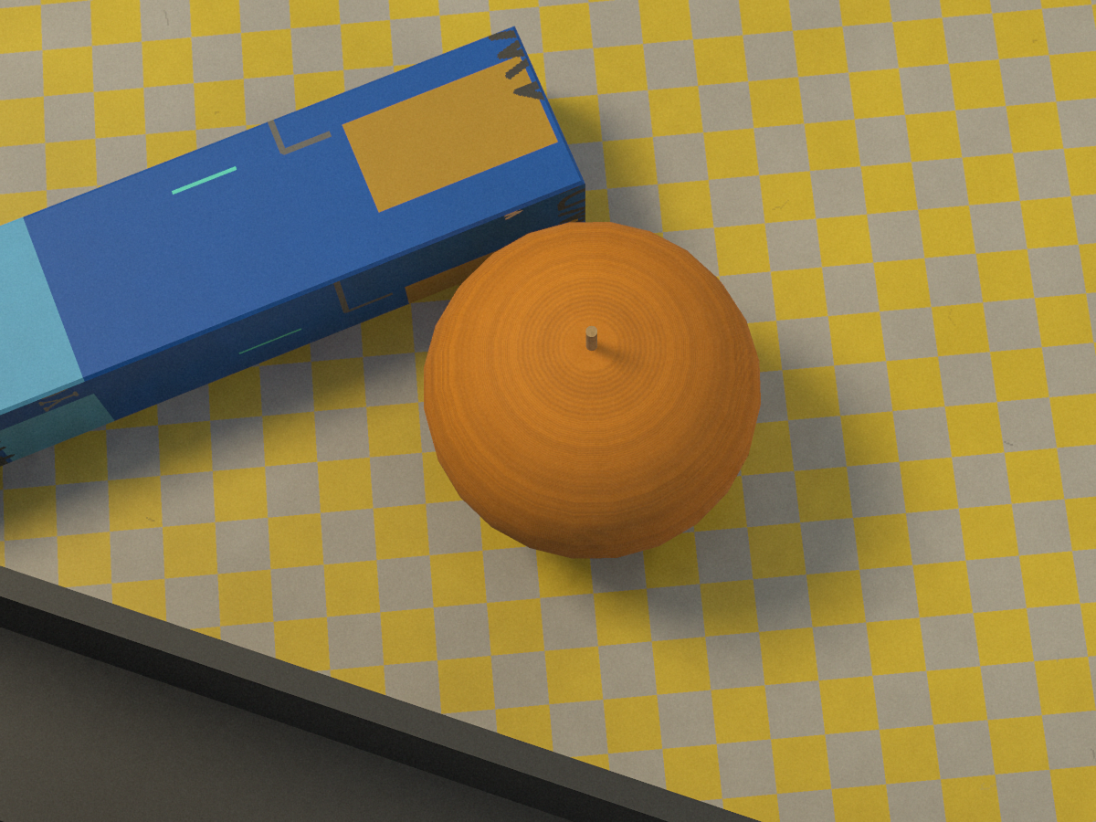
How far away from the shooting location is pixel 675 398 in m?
0.504

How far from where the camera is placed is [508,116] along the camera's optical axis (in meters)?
0.555

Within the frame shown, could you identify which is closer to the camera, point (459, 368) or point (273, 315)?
point (459, 368)

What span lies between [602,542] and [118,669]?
12.5 centimetres

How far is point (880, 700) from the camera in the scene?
0.553 m

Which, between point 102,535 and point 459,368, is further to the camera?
point 102,535

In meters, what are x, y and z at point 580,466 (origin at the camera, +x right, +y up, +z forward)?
(0.007, -0.012, 0.503)

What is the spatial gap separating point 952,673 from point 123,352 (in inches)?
8.27

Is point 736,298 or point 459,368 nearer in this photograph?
point 459,368

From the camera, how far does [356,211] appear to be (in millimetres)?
549

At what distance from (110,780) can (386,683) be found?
69 millimetres

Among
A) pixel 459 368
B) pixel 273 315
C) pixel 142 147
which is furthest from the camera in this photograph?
pixel 142 147

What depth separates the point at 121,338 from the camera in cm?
54.2

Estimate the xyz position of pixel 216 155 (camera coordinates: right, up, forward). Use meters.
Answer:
(-0.079, 0.061, 0.554)

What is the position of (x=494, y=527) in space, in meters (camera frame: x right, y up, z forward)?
(-0.012, -0.027, 0.532)

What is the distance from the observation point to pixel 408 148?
553 millimetres

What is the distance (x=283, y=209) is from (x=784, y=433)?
0.438 ft

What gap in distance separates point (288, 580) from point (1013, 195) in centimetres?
20.5

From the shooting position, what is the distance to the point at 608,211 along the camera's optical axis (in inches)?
23.11

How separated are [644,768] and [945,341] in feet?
0.426

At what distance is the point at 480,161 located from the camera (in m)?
0.552

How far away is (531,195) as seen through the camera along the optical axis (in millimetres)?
549

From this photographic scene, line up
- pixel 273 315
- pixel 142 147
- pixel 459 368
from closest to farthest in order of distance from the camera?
1. pixel 459 368
2. pixel 273 315
3. pixel 142 147
